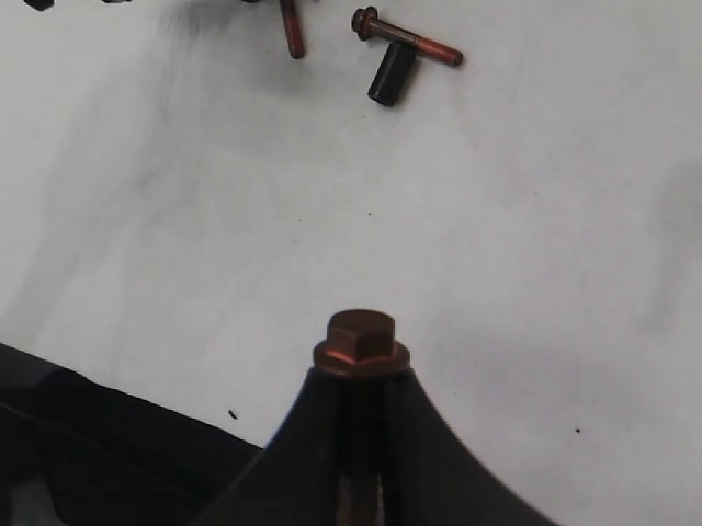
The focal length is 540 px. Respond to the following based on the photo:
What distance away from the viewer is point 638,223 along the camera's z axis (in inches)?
10.79

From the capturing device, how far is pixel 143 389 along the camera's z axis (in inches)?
15.74

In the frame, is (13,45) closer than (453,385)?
No

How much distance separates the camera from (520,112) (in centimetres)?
30.3

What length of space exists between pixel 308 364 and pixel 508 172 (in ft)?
0.551

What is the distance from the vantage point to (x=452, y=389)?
0.998ft

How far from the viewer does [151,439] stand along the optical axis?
15.64 inches

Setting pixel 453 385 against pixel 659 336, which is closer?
pixel 659 336

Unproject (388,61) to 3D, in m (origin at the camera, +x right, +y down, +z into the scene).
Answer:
(0.018, -0.108, 0.326)

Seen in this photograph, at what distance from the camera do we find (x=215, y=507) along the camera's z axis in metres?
0.069

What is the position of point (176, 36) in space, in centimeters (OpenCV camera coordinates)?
(-14.0, -15.7, 41.8)

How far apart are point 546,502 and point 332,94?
0.875 ft

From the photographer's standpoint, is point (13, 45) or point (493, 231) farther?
point (13, 45)

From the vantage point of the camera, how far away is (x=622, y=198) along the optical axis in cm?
27.8

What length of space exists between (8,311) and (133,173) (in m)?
0.180

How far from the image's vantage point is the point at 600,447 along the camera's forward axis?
0.272 metres

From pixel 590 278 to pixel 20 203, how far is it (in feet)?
1.537

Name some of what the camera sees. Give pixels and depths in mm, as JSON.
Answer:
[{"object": "bolt", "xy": [363, 340], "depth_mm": 103}]
